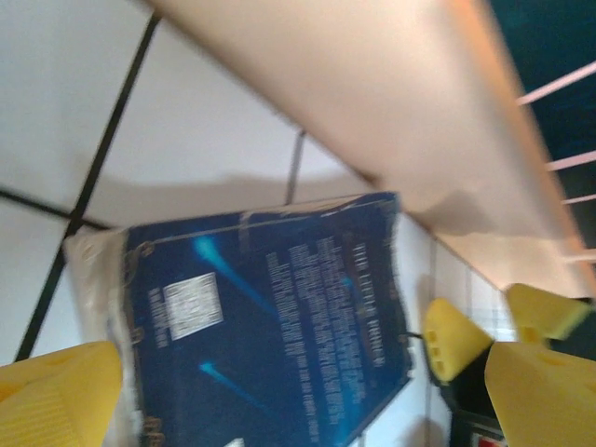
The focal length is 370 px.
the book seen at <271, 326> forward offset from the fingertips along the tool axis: 2.6 inches
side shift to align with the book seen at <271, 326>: 0.5 inches to the left
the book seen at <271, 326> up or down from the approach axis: down
